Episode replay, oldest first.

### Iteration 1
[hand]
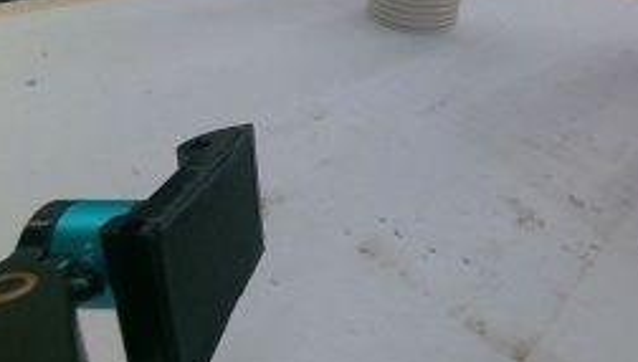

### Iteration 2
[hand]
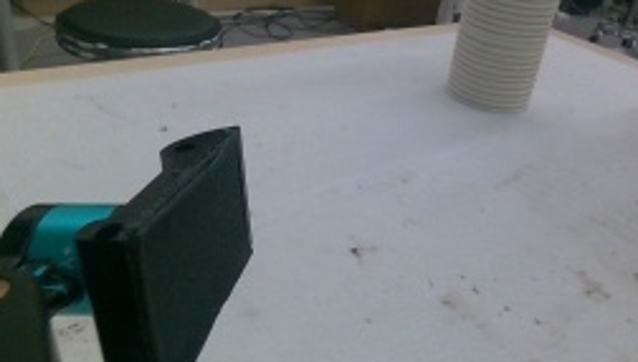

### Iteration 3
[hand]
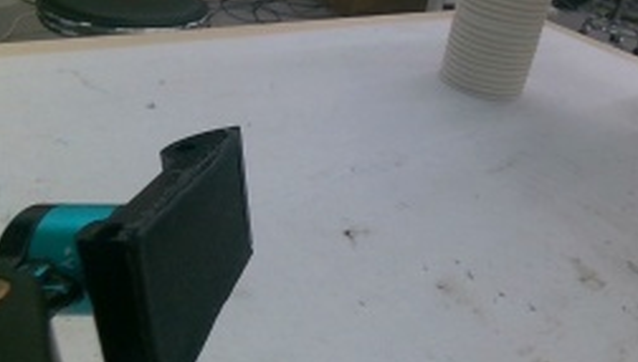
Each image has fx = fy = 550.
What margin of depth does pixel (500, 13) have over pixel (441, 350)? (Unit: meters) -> ~0.179 m
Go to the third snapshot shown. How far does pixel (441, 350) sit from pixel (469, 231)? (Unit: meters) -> ~0.081 m
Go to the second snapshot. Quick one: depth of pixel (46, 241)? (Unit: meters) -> ~0.083 m
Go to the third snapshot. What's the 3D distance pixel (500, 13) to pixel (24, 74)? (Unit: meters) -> ~0.314 m
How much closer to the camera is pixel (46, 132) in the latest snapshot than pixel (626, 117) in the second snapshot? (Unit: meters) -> 0.141 m
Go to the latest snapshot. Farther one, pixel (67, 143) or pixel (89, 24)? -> Pixel (89, 24)
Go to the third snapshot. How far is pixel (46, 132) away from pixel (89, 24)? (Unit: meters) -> ~0.861 m
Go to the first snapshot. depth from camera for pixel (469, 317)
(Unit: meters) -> ~0.193 m
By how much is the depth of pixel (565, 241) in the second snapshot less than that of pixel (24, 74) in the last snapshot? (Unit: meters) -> 0.073 m
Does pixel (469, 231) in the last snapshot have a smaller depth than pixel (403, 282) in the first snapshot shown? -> No
